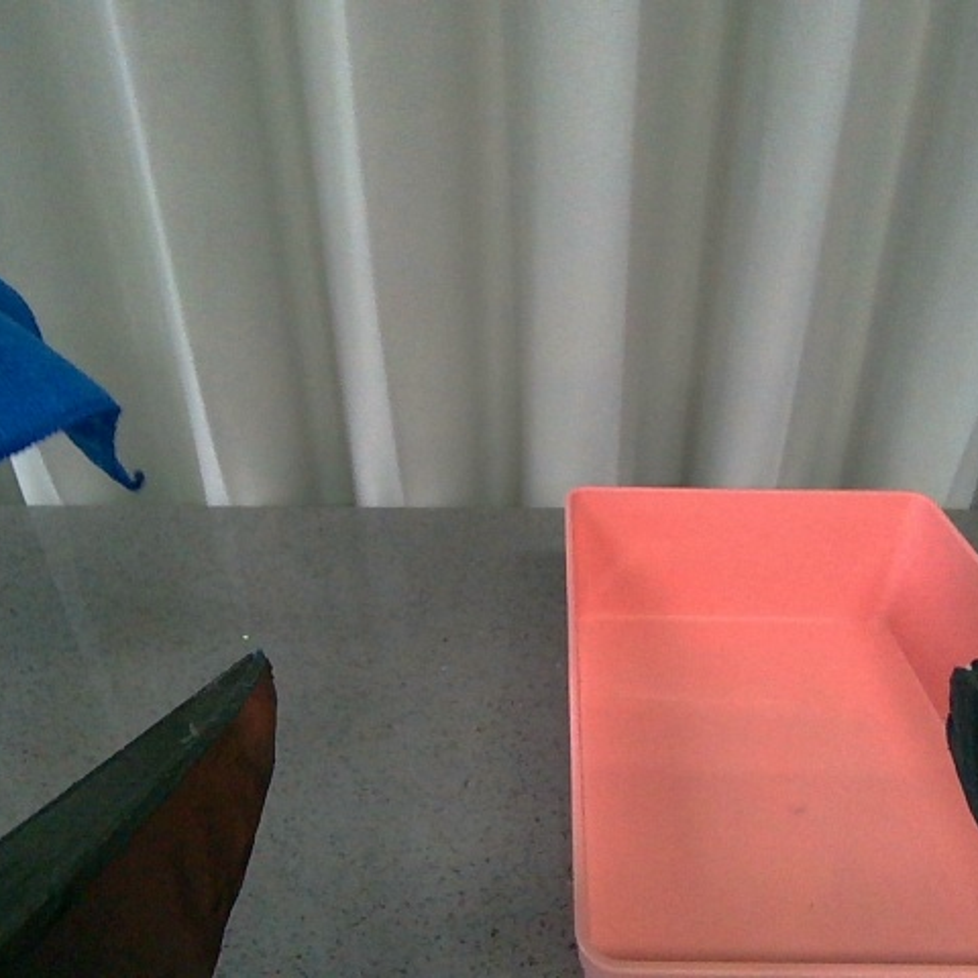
- Where's the pink bin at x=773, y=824 relative to you, gripper frame, all three ways? (in millimetres)
- 114 mm to the right, 280 mm down, 198 mm forward.
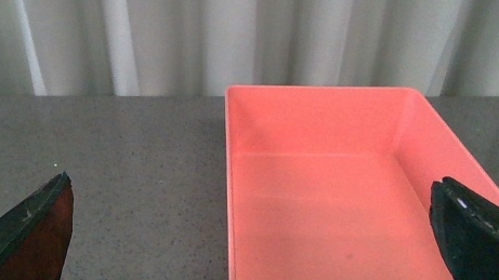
- Where's the pink bin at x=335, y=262 relative to you, gripper frame, all three ways? (in millimetres)
- 113 mm to the right, 281 mm down, 201 mm forward.
